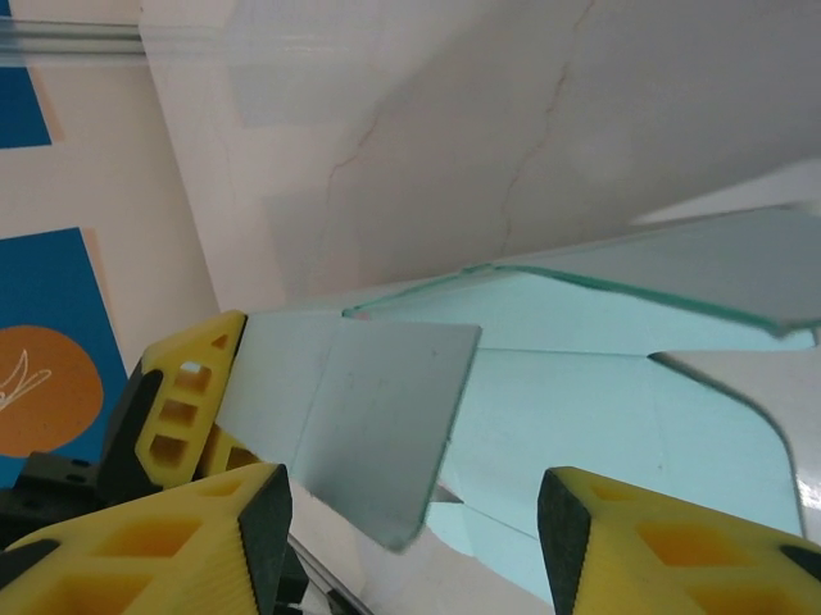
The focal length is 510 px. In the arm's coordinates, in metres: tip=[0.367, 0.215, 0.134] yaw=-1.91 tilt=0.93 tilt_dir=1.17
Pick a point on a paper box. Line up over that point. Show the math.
Paper box: pixel (373, 409)
Going straight down, the gripper lands at: (415, 487)
Gap right in the picture: about -0.008 m
Gap up in the picture: about 0.015 m
Picture right, in the arm's axes = (cos(yaw), sin(yaw)) = (cos(-1.91), sin(-1.91)) = (-0.333, -0.943)
Picture up, in the arm's axes = (-sin(yaw), cos(yaw)) = (0.943, -0.333)
Move = gap right * picture right + gap up * picture up = -0.008 * (-0.333, -0.943) + 0.015 * (0.943, -0.333) = (0.017, 0.003) m
Target = tip + move = (0.367, 0.215) + (0.017, 0.003) = (0.384, 0.218) m
Distance to move = sqrt(0.017^2 + 0.003^2) = 0.017 m
Lined up before the move (within 0.02 m)? 0.017 < 0.02, so yes
